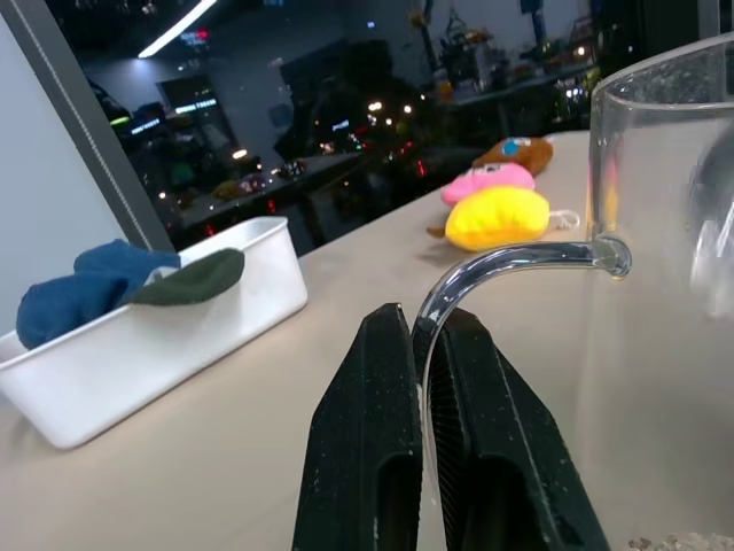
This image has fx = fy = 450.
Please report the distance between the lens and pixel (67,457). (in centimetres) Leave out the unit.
34.7
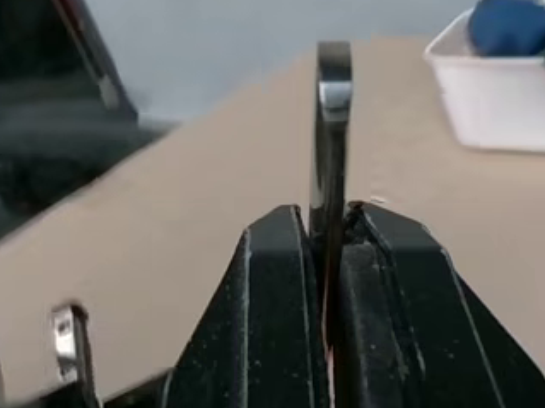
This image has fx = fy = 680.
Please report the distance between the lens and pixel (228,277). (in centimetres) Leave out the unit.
7.6
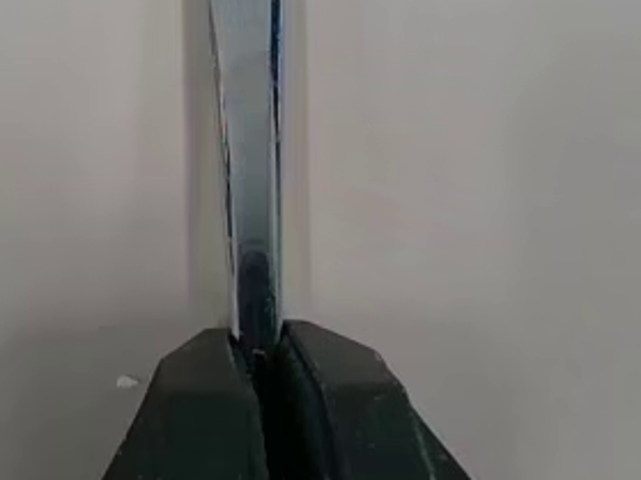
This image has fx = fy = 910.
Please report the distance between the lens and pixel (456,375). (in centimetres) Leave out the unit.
10.1
